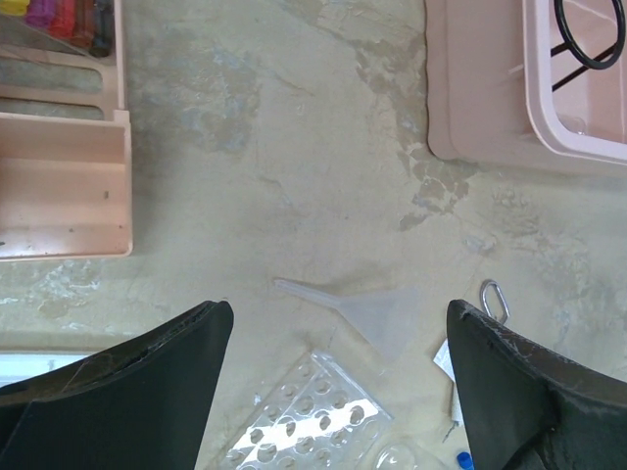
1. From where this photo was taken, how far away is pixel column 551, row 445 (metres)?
0.066m
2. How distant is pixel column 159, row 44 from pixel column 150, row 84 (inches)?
1.2in
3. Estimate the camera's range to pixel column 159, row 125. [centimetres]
29.8cm
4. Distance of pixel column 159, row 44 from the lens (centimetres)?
30.0cm
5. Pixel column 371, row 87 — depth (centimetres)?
36.4cm
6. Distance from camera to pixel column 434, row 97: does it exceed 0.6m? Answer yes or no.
No
